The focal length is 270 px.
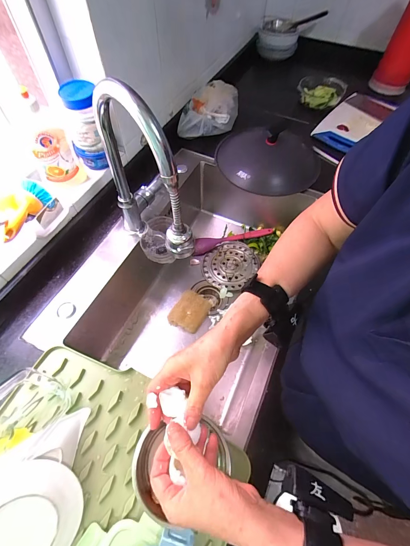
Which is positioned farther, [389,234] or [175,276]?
[175,276]

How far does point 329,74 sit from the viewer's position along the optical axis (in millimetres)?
925

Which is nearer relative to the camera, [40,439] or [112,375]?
[40,439]

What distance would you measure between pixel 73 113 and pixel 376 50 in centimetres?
105.0

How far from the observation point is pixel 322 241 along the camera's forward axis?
0.372 meters

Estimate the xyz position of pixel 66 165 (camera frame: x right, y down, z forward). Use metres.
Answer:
(-0.288, -0.223, 0.566)

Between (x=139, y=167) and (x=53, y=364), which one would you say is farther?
(x=139, y=167)

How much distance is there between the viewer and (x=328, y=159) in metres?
0.797

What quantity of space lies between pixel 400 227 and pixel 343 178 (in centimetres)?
11.5

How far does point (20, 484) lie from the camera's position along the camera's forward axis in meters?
0.336

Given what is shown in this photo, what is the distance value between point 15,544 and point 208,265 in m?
0.664

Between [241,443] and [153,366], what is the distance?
313 millimetres

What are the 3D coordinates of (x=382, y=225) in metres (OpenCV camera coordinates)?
(0.163, -0.044, 0.251)

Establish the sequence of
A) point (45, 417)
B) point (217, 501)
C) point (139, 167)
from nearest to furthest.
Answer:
point (217, 501) < point (45, 417) < point (139, 167)

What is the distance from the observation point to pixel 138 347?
709 mm

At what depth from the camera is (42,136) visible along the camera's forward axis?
502mm

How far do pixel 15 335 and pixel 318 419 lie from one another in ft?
1.768

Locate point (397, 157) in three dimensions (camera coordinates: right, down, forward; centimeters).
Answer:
(16.2, -9.8, 23.1)

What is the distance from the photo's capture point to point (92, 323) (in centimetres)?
72.2

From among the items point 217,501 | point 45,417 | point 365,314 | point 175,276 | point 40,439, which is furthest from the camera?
point 175,276

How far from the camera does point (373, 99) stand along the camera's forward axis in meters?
0.926

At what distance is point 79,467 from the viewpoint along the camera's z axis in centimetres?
40.8

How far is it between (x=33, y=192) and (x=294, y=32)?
1.069 meters
